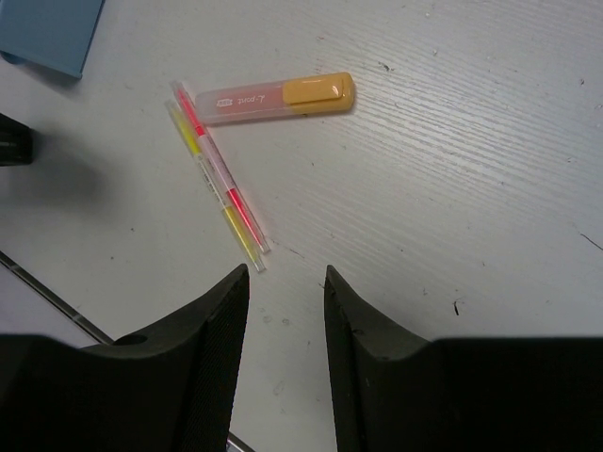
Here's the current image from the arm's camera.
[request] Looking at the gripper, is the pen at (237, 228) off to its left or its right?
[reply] left
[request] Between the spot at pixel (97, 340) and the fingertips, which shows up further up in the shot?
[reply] the fingertips
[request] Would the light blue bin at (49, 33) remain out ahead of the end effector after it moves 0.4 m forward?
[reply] no
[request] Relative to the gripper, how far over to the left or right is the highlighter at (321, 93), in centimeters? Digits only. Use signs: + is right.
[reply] +1.8
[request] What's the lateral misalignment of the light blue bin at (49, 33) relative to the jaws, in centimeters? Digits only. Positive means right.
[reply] -19.6
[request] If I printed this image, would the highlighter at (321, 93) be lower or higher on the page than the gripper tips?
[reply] higher
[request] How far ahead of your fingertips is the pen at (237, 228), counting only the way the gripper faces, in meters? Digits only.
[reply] 0.094
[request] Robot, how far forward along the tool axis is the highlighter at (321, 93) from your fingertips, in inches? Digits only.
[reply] 5.5
